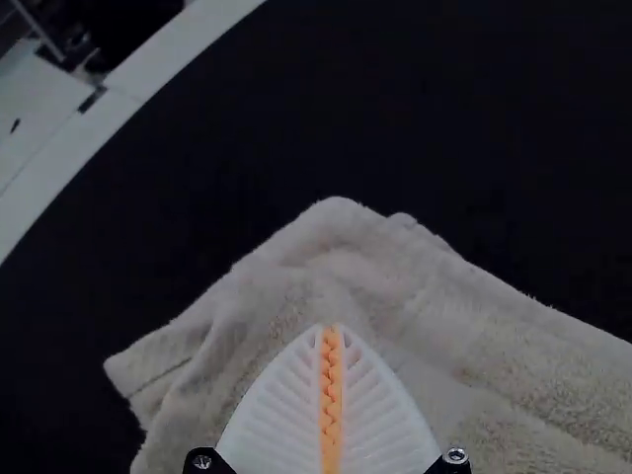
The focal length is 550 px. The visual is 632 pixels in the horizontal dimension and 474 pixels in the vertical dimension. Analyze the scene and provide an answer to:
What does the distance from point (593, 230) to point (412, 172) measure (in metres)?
0.105

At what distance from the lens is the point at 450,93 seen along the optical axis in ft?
1.004

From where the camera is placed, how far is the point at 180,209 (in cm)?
34.6

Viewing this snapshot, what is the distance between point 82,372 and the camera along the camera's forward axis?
0.290 m

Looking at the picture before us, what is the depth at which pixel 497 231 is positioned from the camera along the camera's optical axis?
0.229m

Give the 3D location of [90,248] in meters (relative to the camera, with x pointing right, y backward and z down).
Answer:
(-0.168, -0.360, 0.000)

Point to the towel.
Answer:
(286,296)

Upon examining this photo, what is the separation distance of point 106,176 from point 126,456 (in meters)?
0.244

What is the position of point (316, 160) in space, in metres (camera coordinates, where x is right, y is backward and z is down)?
(-0.004, -0.317, -0.052)

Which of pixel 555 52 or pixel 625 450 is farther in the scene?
pixel 555 52

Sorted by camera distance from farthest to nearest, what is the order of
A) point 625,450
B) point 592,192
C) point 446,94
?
1. point 446,94
2. point 592,192
3. point 625,450

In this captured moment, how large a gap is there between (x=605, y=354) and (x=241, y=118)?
29.2 cm

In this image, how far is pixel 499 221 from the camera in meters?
0.232

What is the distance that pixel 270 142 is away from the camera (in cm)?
35.0

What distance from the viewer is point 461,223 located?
0.241 meters

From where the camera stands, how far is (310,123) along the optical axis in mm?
343

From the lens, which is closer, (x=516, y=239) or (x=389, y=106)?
(x=516, y=239)

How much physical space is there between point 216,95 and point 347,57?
10.6 centimetres
